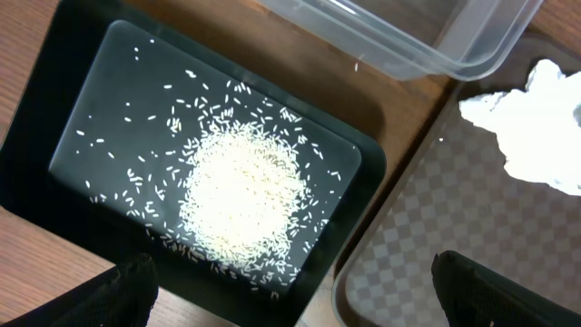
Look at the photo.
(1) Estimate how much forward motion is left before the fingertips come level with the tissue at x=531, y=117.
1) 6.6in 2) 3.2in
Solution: 1
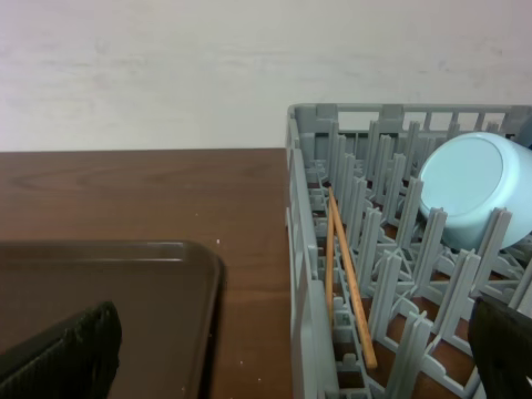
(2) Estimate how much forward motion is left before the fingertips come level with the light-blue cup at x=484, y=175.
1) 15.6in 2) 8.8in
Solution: 2
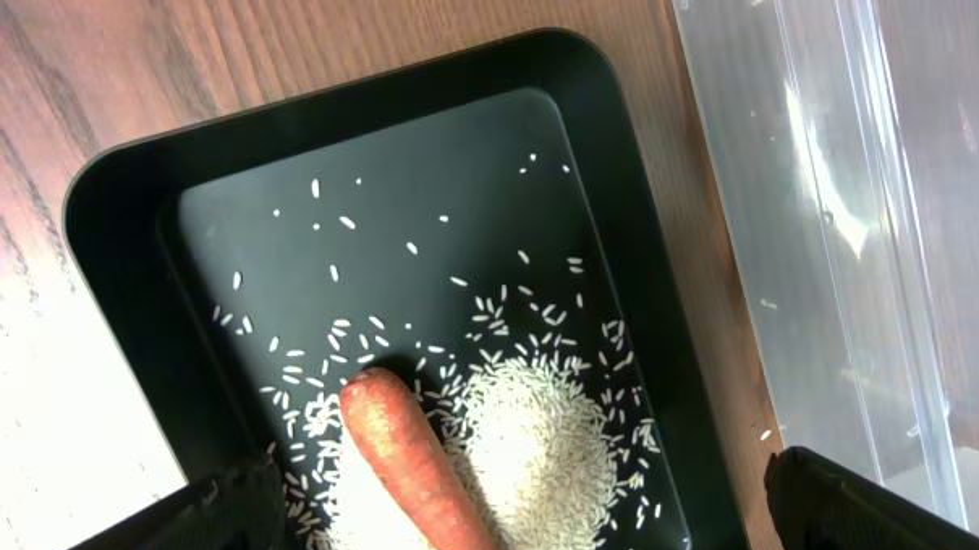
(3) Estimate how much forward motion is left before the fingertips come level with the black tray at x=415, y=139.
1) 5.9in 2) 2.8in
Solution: 1
